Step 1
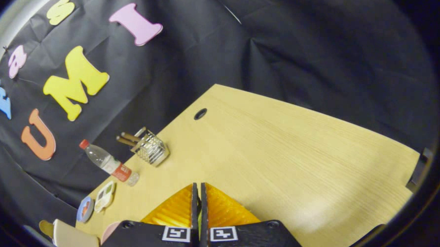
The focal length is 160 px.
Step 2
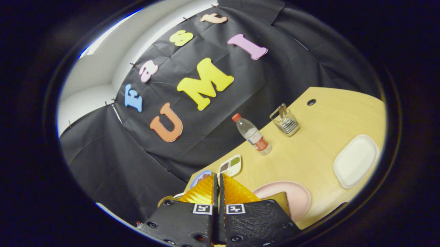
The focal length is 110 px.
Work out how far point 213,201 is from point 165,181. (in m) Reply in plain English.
Straight-line distance, point 213,201 to point 165,181: 1.053m.
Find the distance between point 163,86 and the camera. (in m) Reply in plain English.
In camera coordinates, point 163,86 has a depth of 0.775m.
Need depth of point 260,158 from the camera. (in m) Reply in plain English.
The camera sees point 260,158 at a depth of 0.459m.
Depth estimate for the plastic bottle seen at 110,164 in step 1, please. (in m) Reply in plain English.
From the lens, the plastic bottle seen at 110,164 in step 1 is about 0.389m away.
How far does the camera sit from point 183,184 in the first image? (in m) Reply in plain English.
The camera sees point 183,184 in the first image at a depth of 0.321m.
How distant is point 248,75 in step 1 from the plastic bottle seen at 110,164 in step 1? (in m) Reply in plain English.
The direct distance between the plastic bottle seen at 110,164 in step 1 and point 248,75 in step 1 works out to 0.834m.
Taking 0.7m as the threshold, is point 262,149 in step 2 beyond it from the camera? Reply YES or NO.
NO
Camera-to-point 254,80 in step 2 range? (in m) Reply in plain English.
The z-distance from the camera to point 254,80 in step 2 is 0.709m.
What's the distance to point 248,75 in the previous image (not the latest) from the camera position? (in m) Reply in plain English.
The z-distance from the camera to point 248,75 in the previous image (not the latest) is 0.867m.
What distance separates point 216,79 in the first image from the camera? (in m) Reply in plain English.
From the lens, point 216,79 in the first image is about 0.830m away.
